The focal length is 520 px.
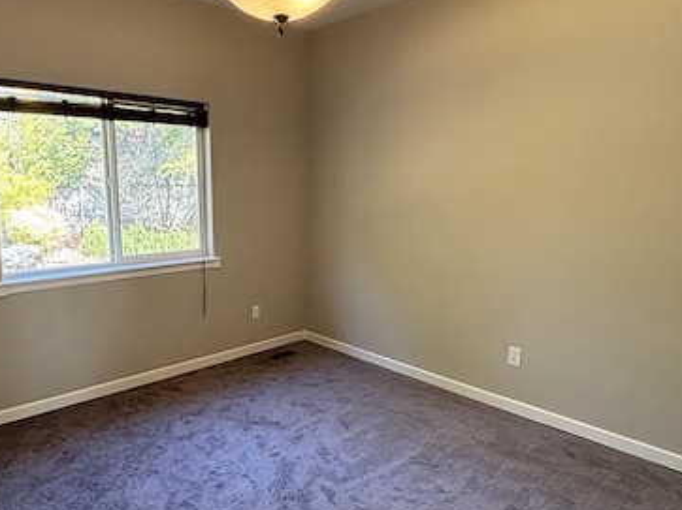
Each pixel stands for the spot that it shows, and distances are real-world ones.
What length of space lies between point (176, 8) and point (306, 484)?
3045 mm

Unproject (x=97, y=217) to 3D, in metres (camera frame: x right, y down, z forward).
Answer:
(-1.61, -0.25, 3.20)

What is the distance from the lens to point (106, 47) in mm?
3038

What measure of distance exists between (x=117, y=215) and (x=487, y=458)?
2643 mm

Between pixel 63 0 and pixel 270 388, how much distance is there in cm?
273

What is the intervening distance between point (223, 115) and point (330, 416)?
224 cm

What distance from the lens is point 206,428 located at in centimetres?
291

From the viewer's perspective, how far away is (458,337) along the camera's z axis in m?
3.57

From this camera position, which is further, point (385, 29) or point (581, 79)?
point (385, 29)

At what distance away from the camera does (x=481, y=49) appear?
3274mm

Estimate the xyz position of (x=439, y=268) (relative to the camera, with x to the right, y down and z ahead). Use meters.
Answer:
(0.64, 0.09, 3.63)

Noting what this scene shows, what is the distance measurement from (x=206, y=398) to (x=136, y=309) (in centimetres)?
77

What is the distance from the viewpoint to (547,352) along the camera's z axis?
3.19m

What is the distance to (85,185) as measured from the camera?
10.2ft

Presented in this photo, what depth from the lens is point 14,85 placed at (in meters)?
2.68

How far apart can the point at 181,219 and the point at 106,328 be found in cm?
94

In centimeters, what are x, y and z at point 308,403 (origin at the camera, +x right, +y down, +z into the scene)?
(-23, 96, 331)

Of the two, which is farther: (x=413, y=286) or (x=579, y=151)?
(x=413, y=286)

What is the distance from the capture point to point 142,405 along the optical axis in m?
3.14

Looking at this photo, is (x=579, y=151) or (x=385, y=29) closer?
(x=579, y=151)

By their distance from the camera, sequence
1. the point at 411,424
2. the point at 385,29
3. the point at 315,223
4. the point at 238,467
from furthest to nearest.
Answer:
the point at 315,223
the point at 385,29
the point at 411,424
the point at 238,467

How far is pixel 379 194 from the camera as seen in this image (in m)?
3.92

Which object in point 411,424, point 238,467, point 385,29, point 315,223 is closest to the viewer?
point 238,467
